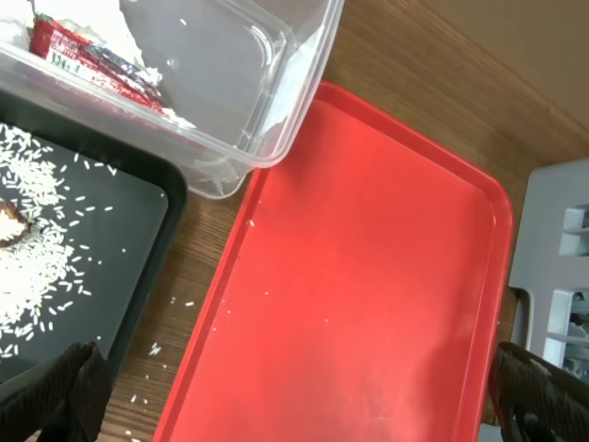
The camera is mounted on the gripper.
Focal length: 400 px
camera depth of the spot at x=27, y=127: 0.287 meters
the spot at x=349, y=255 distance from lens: 0.376 meters
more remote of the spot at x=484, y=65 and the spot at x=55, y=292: The spot at x=484, y=65
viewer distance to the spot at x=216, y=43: 0.359 meters
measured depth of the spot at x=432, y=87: 0.457 meters
